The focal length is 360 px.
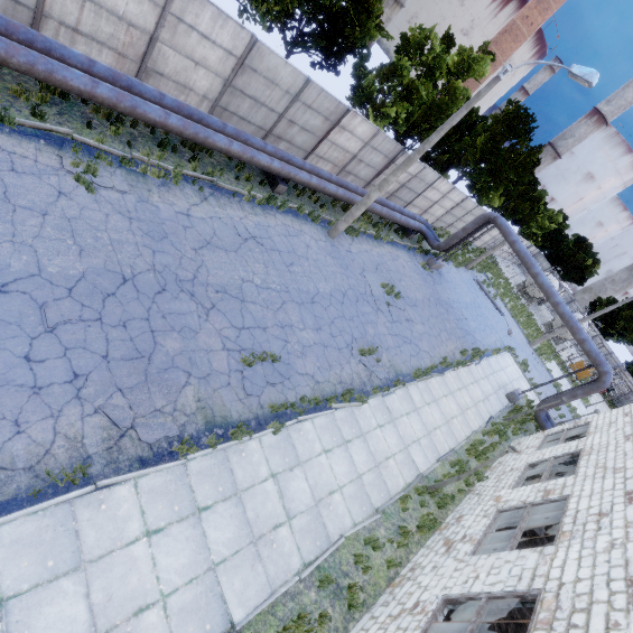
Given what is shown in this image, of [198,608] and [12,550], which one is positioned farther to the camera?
[198,608]

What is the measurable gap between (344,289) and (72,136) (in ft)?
34.6

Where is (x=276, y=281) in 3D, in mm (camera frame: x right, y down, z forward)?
(-1432, -1206, 12597)

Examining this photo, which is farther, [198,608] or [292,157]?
[292,157]

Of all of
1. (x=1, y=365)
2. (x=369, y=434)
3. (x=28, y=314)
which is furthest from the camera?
(x=369, y=434)

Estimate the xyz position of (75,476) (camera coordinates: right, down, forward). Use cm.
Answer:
(-406, 270, 586)

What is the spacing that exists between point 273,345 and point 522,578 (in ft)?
25.7

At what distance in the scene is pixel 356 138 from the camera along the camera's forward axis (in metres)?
19.5

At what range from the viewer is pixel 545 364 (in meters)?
34.7

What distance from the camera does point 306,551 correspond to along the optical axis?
800 centimetres

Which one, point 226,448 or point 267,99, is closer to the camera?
point 226,448

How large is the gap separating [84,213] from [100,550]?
737 cm

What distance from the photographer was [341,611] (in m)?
7.82

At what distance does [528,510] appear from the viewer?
10162 mm

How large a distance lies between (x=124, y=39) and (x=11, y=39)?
3.66 meters

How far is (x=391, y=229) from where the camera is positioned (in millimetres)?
24667

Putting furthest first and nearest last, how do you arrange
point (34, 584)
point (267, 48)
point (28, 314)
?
point (267, 48) → point (28, 314) → point (34, 584)

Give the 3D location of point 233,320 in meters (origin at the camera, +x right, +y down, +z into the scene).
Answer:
(-2.39, 0.14, 10.22)

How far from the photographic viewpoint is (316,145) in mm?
18584

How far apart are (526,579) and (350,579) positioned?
12.3 ft

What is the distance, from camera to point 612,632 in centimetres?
495

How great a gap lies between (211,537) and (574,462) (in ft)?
61.5

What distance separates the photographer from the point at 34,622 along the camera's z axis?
4679 mm
